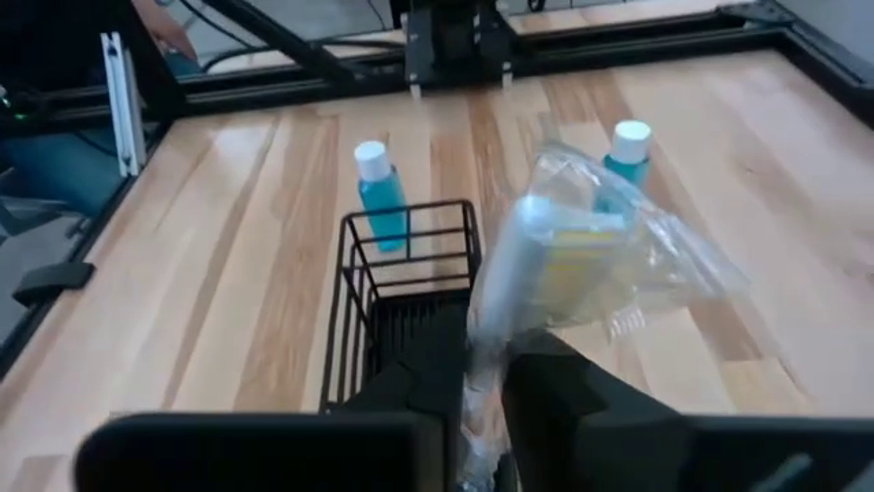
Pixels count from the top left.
Operator: My fingers need to get to the wrapped toothbrush at (548, 260). Left or right, up or down, forward or back, by how much each?
A: right 0.011 metres; up 0.023 metres; back 0.017 metres
B: right 0.011 metres; down 0.023 metres; back 0.017 metres
Robot: A
